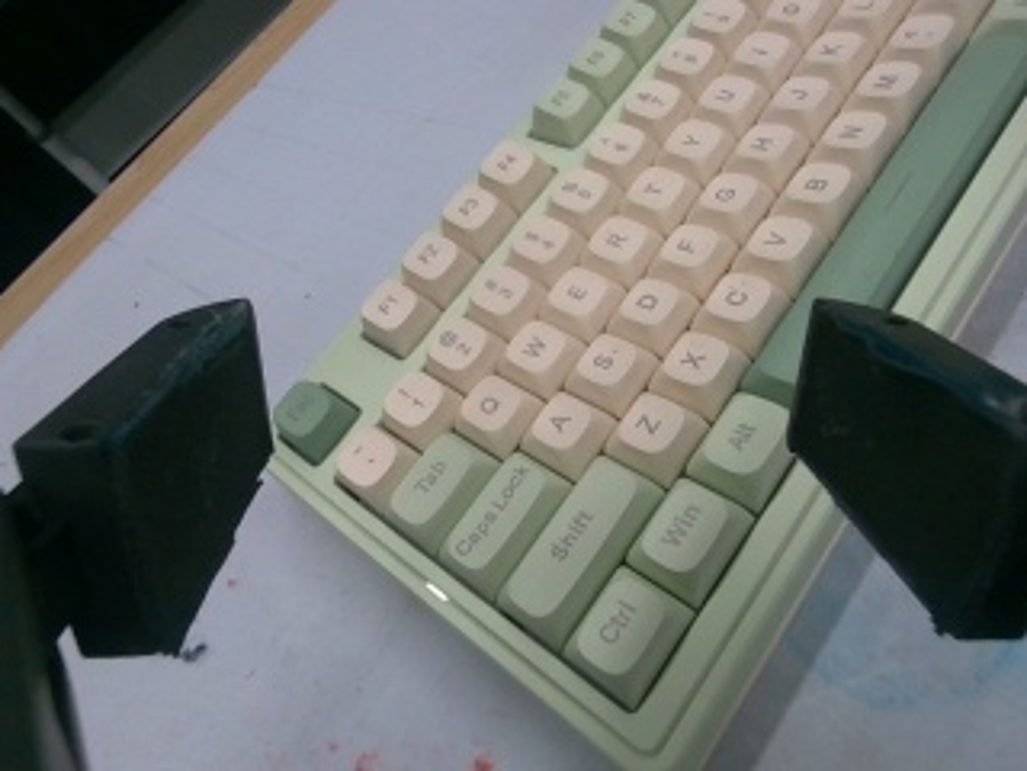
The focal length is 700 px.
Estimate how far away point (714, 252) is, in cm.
17.3
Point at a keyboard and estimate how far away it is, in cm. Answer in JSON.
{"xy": [781, 152], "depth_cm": 18.1}
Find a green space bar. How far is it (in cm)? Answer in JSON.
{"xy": [871, 261], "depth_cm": 15.7}
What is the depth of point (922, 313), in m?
0.154
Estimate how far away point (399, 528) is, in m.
0.172
